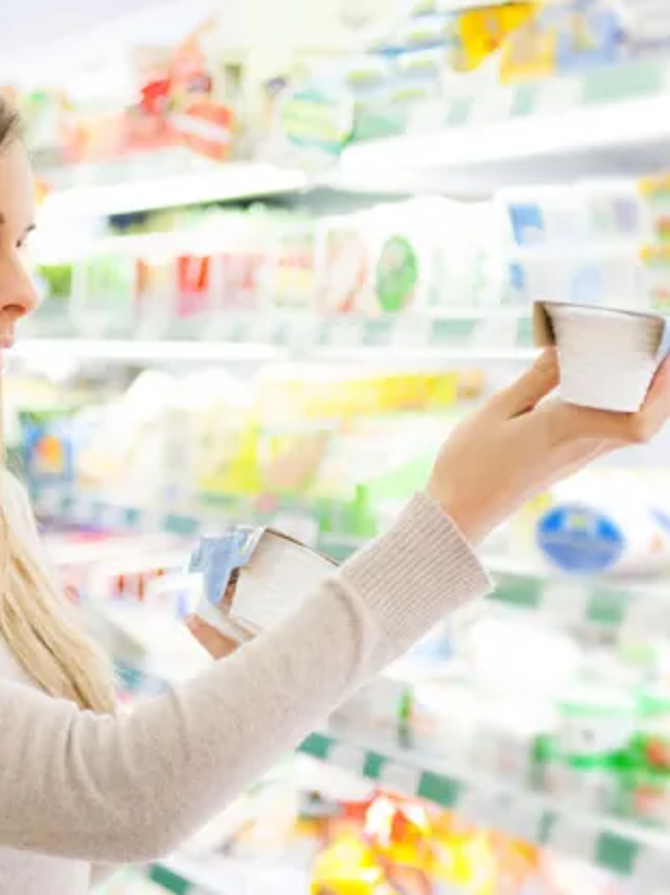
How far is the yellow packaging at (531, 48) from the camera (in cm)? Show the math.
Edge pixels: (535, 13), (535, 79)
Real size ≈ 8.0 cm
Size in pixels = 79 - 13 = 66 px
Focal length ≈ 1590 px
Distance from the camera = focal length × real size / size in pixels = 1590 × 8.0 / 66 = 192.7 cm
